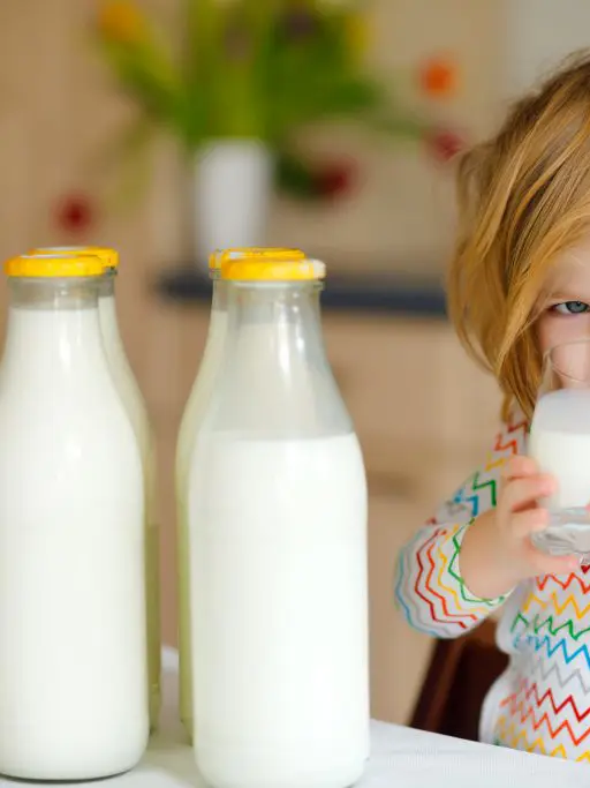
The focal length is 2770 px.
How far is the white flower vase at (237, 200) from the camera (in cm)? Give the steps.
Edge pixels: (232, 139), (232, 247)
True span: about 15.4 cm
Span in pixels = 247 - 139 = 108 px
Depth = focal length * true span / span in pixels = 2770 * 15.4 / 108 = 395.0 cm
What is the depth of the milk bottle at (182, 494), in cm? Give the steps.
Edge pixels: (296, 249), (184, 730)
True span: about 25.2 cm
Span in pixels = sqrt((296 - 184)^2 + (730 - 249)^2) = 494 px
Depth = focal length * true span / span in pixels = 2770 * 25.2 / 494 = 141.3 cm
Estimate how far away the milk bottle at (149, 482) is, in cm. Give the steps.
Edge pixels: (37, 248), (155, 728)
True span: about 25.5 cm
Span in pixels = sqrt((155 - 37)^2 + (728 - 248)^2) = 494 px
Depth = focal length * true span / span in pixels = 2770 * 25.5 / 494 = 143.0 cm
